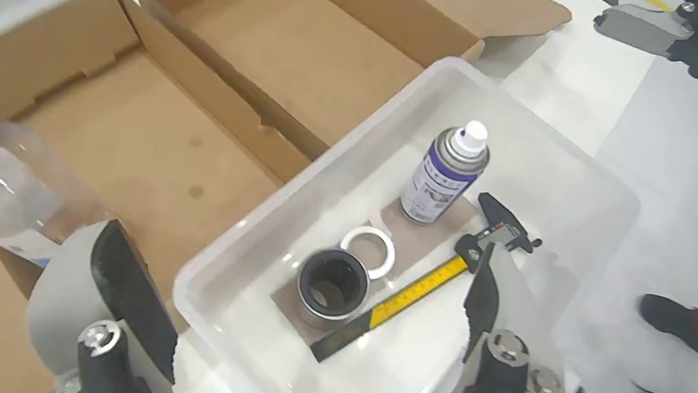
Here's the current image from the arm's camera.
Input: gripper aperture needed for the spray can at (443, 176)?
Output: ~4.1 centimeters
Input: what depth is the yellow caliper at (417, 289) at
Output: ~30.7 centimeters
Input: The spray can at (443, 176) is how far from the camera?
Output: ~26.5 centimeters
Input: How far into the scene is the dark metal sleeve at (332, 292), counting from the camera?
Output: ~27.1 centimeters
